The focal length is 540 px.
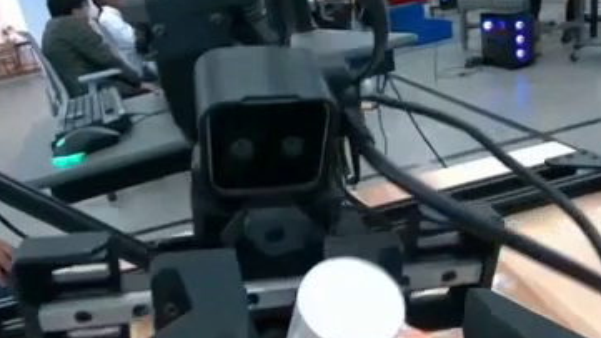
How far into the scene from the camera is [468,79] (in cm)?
474.8

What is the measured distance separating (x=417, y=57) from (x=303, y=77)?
5676 millimetres

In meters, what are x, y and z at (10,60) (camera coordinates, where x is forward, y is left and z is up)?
(4.695, 2.467, 0.911)

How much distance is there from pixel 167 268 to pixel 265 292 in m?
0.04

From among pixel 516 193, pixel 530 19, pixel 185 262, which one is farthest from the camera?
pixel 530 19

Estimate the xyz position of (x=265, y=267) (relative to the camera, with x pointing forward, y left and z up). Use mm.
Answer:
(204, 13, -38)

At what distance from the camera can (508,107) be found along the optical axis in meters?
3.82

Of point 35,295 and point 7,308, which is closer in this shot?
point 35,295

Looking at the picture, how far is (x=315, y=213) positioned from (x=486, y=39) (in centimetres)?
507.6

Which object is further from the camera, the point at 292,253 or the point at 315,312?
the point at 292,253

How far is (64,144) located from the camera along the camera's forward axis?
964 millimetres

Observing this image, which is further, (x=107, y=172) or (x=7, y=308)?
(x=107, y=172)

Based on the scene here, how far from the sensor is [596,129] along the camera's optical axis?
10.392 ft

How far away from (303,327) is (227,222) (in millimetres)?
105

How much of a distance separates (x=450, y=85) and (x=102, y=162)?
413.2 centimetres

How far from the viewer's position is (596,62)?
448.9 centimetres

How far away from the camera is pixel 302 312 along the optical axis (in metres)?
0.11

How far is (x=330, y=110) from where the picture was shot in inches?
7.62

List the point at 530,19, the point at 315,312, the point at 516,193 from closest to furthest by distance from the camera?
the point at 315,312, the point at 516,193, the point at 530,19

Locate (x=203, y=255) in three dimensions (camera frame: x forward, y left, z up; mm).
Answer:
(180, 32, -29)

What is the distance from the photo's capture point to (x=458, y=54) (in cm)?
543.9

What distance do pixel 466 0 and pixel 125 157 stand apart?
16.394 ft

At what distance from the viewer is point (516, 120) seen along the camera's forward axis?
11.608 ft
